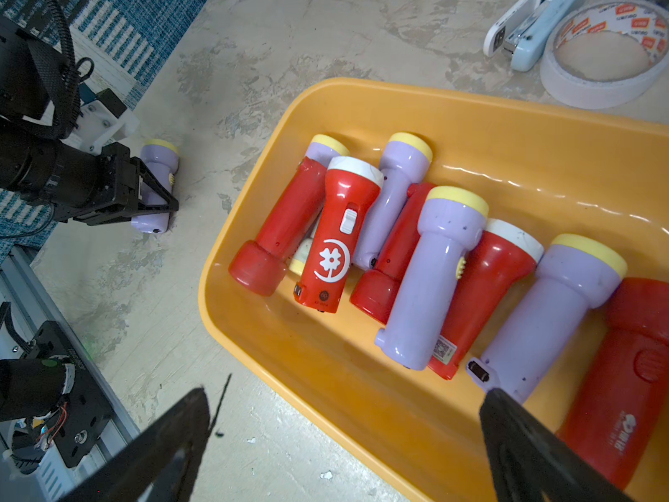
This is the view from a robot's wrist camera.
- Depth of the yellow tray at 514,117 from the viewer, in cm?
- 20.5 cm or so.
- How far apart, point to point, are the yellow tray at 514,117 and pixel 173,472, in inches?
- Approximately 10.5 in.
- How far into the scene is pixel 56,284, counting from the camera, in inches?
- Its depth is about 18.3 in.
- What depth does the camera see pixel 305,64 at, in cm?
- Roughly 40.1 cm.
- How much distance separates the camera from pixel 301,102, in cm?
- Roughly 28.4 cm.
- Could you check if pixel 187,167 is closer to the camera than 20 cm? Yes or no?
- no
